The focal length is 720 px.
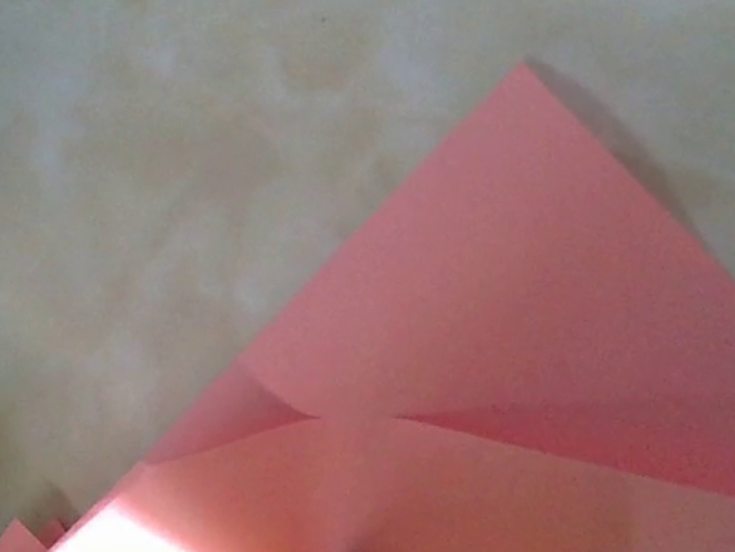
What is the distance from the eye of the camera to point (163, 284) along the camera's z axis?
0.10 meters

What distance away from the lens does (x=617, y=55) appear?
7.3cm

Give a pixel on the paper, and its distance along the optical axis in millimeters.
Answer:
[551, 344], 74 millimeters

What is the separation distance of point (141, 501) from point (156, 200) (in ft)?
0.14

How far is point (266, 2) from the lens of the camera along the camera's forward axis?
0.09 metres

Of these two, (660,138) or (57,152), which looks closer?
(660,138)

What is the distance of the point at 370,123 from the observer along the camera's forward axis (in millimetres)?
85

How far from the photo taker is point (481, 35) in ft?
0.26

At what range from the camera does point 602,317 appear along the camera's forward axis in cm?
7.2

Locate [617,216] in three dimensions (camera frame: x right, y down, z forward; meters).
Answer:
(0.024, -0.006, 0.071)

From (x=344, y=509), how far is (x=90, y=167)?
0.06 meters

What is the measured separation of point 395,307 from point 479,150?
19mm

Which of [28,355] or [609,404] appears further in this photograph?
[28,355]

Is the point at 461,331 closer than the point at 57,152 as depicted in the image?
Yes

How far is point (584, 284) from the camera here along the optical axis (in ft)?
0.24

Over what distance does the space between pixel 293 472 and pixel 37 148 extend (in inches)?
2.52

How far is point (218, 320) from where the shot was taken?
9.7 cm

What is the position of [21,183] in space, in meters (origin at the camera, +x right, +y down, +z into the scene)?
(-0.054, -0.014, 0.111)
